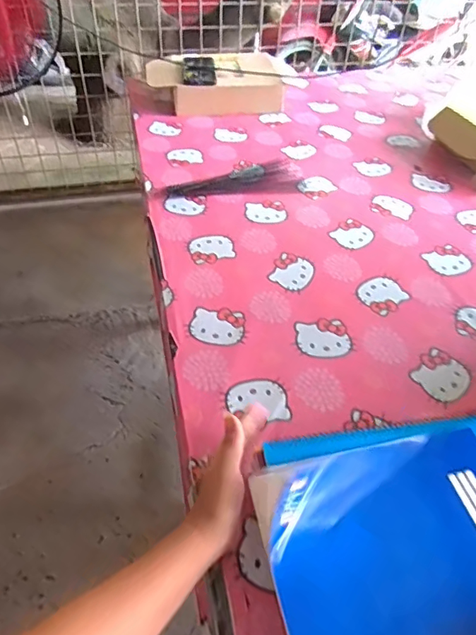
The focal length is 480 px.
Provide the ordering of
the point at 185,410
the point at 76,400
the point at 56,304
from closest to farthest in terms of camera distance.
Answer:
the point at 185,410
the point at 76,400
the point at 56,304

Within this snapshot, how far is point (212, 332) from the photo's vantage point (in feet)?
2.28

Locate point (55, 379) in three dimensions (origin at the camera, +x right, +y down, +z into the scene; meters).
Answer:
(-0.654, 0.222, 1.717)

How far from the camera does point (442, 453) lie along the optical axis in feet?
1.61

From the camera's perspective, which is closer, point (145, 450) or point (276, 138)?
point (276, 138)

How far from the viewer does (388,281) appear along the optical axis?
0.79 metres

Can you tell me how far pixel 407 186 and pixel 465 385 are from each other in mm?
507

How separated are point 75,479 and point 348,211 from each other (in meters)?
1.10

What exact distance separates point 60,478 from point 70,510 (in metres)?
0.10

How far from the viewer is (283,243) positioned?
850 mm

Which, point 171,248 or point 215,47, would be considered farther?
point 215,47

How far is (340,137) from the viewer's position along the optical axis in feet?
3.76

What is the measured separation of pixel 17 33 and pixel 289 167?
0.81 meters

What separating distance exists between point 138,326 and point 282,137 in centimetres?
99.9

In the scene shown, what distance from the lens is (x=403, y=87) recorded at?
141.1 centimetres

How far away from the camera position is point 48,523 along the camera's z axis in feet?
4.49

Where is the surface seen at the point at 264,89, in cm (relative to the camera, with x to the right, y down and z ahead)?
(6.5, -56.3, 118.4)

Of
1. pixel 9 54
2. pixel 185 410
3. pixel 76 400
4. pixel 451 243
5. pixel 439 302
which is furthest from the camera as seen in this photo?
pixel 76 400

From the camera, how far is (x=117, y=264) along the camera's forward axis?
1.84m

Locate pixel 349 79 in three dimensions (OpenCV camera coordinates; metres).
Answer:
(0.329, -0.700, 1.412)

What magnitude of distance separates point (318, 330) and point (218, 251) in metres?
0.23

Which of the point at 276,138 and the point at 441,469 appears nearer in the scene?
the point at 441,469

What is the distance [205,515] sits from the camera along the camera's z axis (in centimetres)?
42.4
